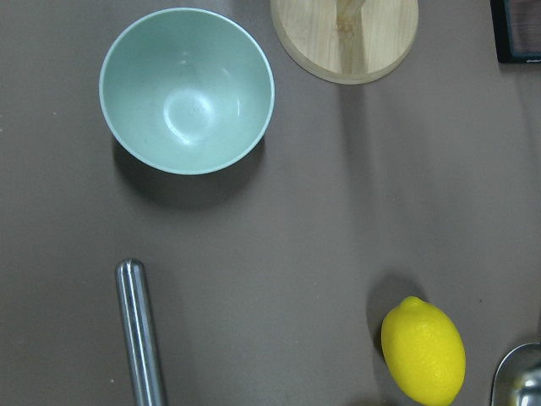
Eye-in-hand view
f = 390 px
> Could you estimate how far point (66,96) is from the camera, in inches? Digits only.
13.6
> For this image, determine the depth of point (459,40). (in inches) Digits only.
15.9
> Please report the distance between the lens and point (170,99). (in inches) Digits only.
13.8
